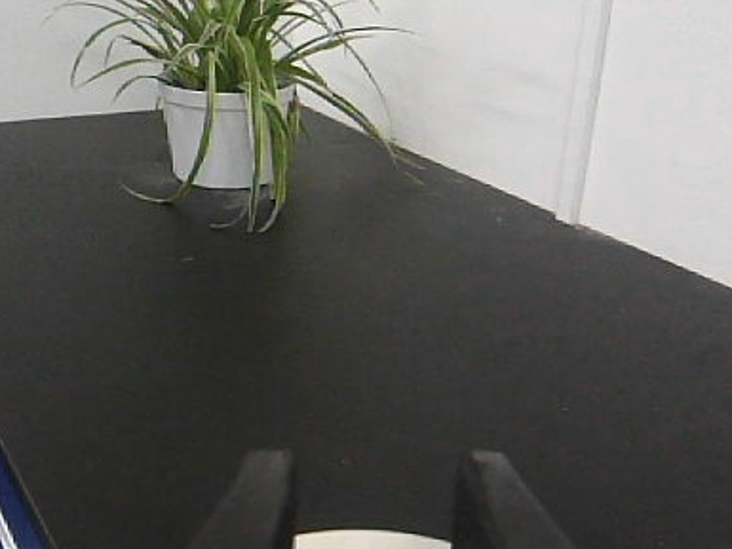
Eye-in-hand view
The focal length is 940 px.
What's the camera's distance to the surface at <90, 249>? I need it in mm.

It's roughly 1007 mm from the lens.

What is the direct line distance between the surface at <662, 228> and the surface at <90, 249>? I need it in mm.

The distance is about 628 mm.

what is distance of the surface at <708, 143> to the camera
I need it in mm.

1005 mm, roughly.

